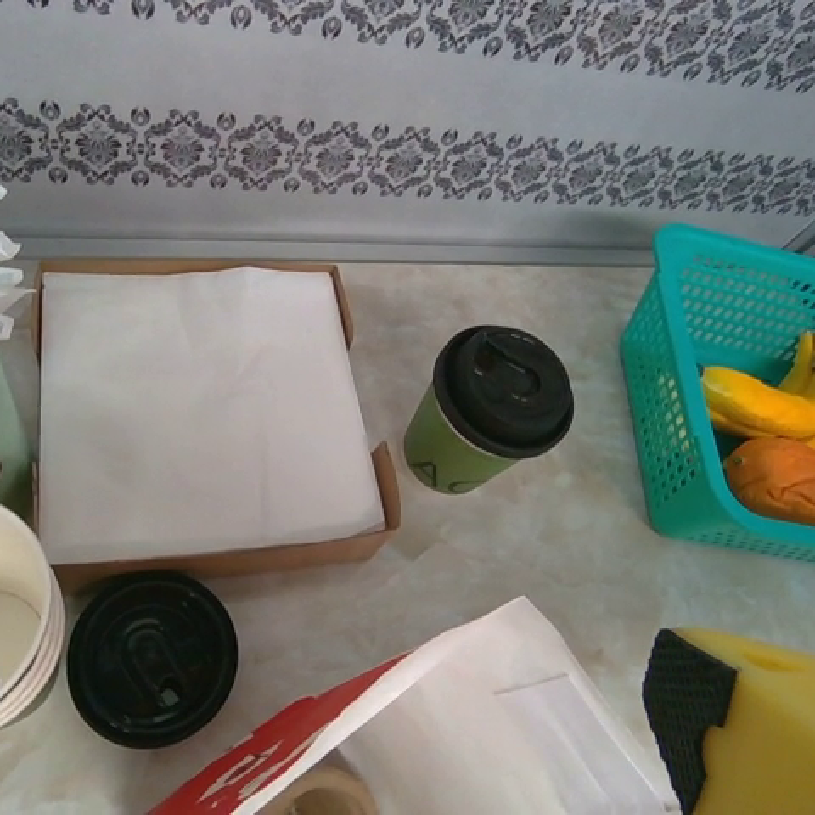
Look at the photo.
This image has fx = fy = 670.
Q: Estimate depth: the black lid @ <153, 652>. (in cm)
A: 37 cm
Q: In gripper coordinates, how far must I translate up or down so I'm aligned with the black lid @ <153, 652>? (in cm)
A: Down by 21 cm
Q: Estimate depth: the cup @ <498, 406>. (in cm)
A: 38 cm
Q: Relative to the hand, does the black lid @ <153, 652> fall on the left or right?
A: Left
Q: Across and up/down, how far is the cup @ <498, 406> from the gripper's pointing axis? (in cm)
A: Right by 10 cm; down by 9 cm
